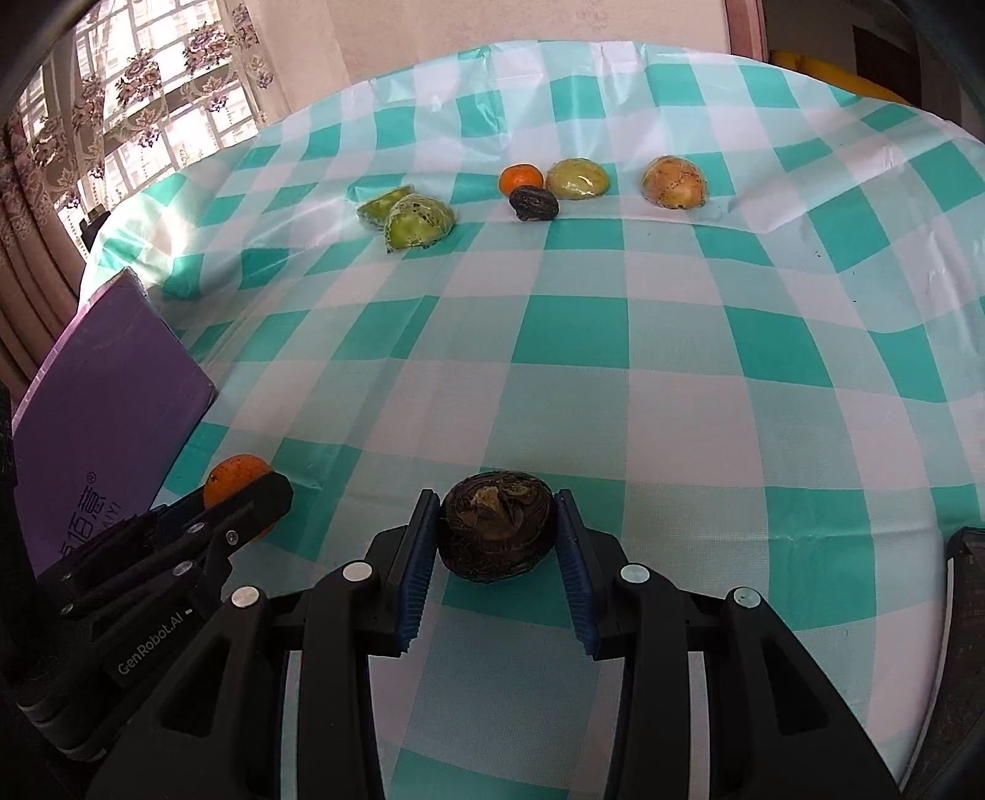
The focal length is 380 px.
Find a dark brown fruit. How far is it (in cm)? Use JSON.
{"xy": [494, 528], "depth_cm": 10.5}
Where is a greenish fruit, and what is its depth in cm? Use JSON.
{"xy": [418, 220], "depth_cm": 27.1}
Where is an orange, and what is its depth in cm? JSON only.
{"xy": [514, 176], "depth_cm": 29.8}
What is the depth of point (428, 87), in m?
0.324
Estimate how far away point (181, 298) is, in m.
0.320
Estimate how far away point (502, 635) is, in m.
0.107
